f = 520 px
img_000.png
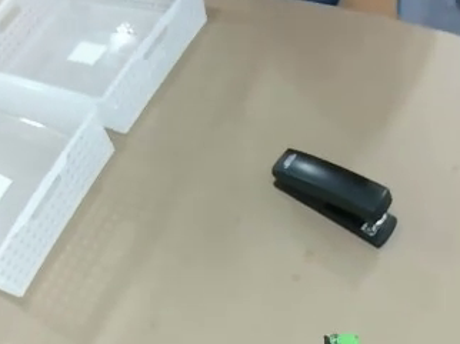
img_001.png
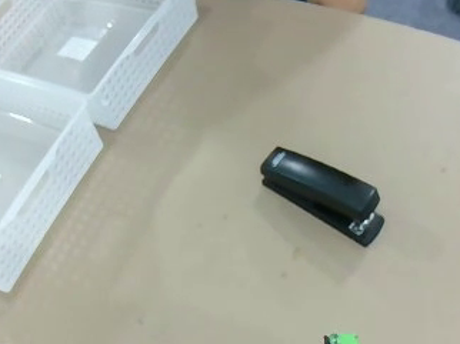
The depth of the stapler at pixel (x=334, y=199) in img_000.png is 0.428 m.
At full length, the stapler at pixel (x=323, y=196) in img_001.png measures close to 0.118 m.
